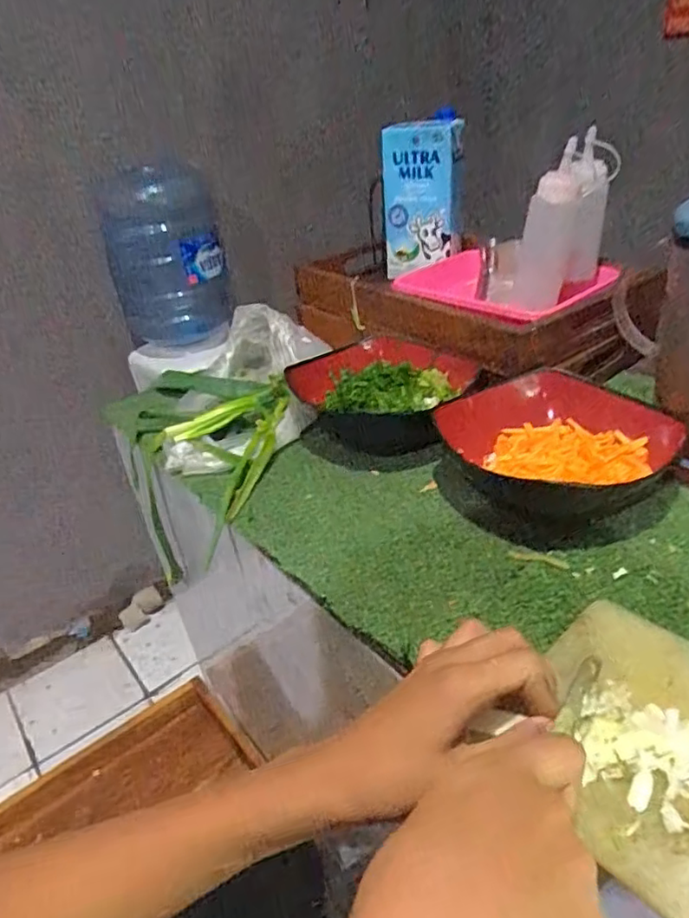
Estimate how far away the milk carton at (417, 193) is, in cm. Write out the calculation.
Endpoints: (423, 119), (423, 267)
Actual size ~ 21.1 cm
Apparent size = 267 - 119 = 148 px
Focal length ~ 600 px
Depth = focal length * actual size / apparent size = 600 * 21.1 / 148 = 85.5 cm
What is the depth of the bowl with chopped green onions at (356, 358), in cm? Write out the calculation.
Endpoints: (285, 378), (479, 368)
Actual size ~ 21.4 cm
Apparent size = sqrt((479 - 285)**2 + (378 - 368)**2) = 194 px
Depth = focal length * actual size / apparent size = 600 * 21.4 / 194 = 66.2 cm
